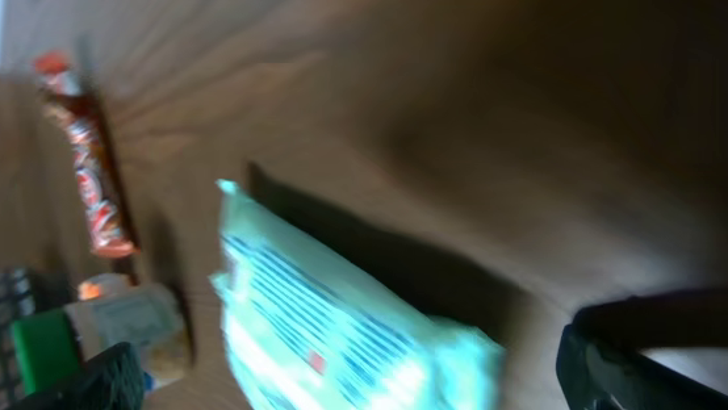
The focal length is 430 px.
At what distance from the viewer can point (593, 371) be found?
3.41 inches

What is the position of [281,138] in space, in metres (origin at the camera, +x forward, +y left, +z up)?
(0.156, 0.030, 0.024)

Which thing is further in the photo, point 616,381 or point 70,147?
point 70,147

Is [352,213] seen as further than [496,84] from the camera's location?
Yes

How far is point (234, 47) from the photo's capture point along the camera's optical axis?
0.169 meters

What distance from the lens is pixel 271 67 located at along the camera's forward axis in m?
0.154

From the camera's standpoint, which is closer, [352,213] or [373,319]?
[373,319]

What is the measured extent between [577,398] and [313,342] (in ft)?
0.231

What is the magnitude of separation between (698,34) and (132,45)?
0.871 ft

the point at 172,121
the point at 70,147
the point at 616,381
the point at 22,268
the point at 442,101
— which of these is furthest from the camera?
the point at 22,268

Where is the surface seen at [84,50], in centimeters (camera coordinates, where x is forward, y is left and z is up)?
(31.4, 21.2, 11.7)

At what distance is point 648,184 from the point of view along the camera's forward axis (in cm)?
8.0

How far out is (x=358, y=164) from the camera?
0.131 metres

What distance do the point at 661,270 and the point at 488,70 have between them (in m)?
0.054

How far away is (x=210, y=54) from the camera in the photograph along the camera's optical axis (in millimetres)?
183

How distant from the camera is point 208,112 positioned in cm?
19.3

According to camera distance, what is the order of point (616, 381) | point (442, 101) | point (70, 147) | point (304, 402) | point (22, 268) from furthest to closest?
1. point (22, 268)
2. point (70, 147)
3. point (304, 402)
4. point (442, 101)
5. point (616, 381)

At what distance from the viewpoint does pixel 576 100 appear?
8.7 cm

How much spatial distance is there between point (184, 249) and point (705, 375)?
228 millimetres

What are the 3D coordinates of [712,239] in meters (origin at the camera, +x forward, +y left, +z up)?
(0.075, -0.060, -0.006)

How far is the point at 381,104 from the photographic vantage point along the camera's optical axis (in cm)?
12.1

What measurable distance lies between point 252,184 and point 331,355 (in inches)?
3.28

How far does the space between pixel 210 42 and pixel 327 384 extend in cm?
14.6
